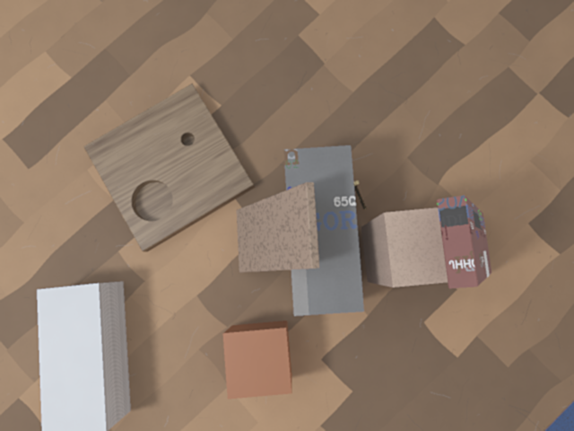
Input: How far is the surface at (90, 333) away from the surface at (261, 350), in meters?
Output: 0.11
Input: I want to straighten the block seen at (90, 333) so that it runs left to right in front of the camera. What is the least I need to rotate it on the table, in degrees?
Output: 84
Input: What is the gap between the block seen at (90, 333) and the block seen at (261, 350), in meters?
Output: 0.08
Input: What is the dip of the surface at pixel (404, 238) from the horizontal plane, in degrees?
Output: 0
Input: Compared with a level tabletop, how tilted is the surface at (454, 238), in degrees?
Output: 26
